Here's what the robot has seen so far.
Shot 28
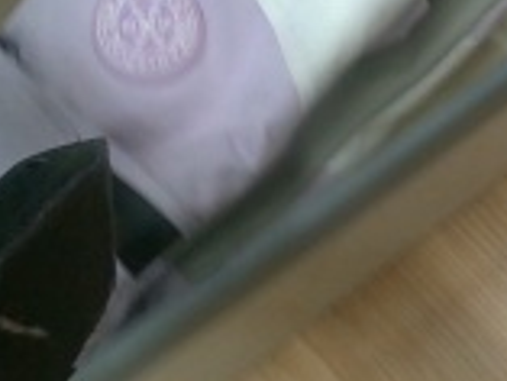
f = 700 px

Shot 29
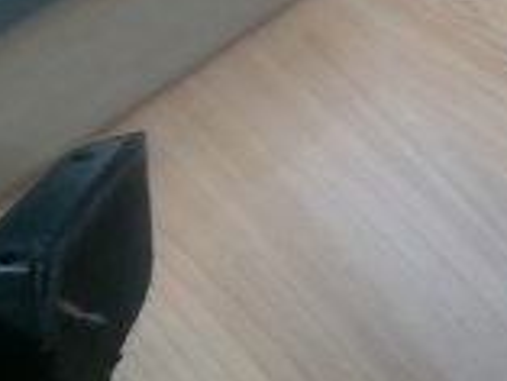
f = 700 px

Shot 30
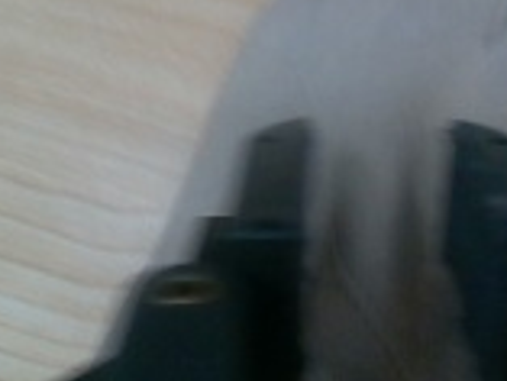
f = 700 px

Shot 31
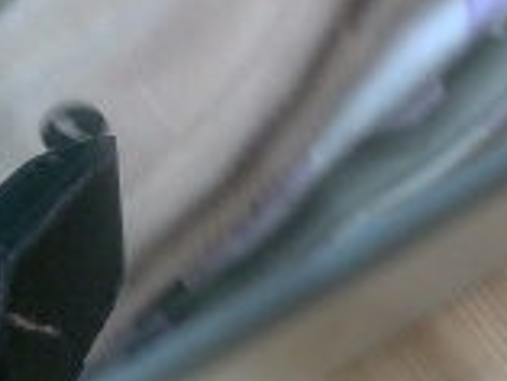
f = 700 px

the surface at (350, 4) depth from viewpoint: 18.9 cm
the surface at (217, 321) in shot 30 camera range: 6.8 cm
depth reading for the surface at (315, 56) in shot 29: 29.2 cm
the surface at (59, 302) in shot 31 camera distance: 8.0 cm
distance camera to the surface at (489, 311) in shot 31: 22.2 cm
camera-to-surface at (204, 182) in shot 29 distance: 26.8 cm
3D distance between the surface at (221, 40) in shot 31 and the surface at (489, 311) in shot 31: 12.0 cm
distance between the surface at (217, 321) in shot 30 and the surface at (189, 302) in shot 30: 0.5 cm
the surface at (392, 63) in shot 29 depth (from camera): 28.3 cm
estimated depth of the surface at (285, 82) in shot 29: 28.6 cm
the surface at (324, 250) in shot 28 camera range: 17.2 cm
